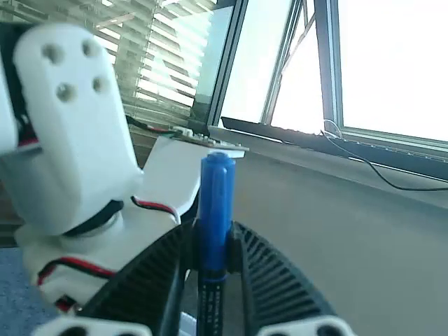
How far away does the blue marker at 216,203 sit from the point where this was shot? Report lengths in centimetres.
12 centimetres
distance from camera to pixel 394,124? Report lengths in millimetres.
824 millimetres
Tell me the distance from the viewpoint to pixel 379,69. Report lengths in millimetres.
824 millimetres
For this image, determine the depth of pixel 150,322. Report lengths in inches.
3 inches
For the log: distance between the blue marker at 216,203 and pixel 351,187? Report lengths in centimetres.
43 centimetres
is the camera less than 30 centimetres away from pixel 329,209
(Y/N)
N
